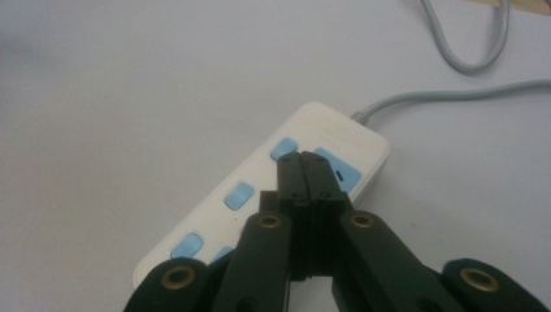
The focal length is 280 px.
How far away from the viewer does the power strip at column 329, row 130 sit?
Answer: Estimated at 0.195 metres.
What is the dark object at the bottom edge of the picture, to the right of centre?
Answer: A robotic gripper
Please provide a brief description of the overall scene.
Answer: A white power strip with light blue parts lies diagonally on a pale, plain surface, with a grey cable running from its upper end towards the right. Another section of grey cable curves through the upper right corner. The black jaws of a gripper extend up from the bottom edge and partly cover the power strip.
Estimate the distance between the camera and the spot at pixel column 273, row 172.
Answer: Maybe 0.179 metres.
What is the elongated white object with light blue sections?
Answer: A power strip
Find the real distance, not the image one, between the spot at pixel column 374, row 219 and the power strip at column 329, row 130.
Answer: Roughly 0.126 metres.
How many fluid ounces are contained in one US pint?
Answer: 16 US fluid ounces
